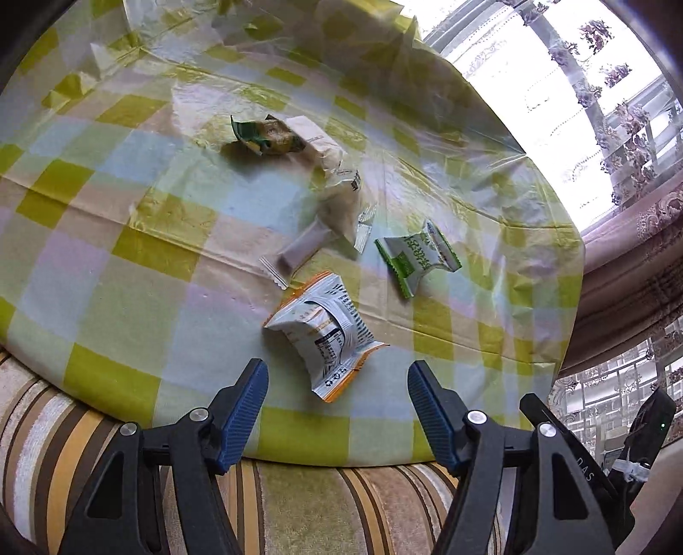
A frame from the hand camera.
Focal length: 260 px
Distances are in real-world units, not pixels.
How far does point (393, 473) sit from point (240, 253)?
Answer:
Somewhere around 17.7 cm.
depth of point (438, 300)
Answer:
The depth is 24.4 cm.
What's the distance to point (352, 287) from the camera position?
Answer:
That's 19.2 cm.
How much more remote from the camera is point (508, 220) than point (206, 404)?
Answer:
Around 28.3 cm, I think.
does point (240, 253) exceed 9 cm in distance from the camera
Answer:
yep
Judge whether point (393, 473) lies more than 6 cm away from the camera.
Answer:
yep
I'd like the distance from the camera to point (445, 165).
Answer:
Around 40.5 cm.
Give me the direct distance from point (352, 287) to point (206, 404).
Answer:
Straight line: 12.6 cm.
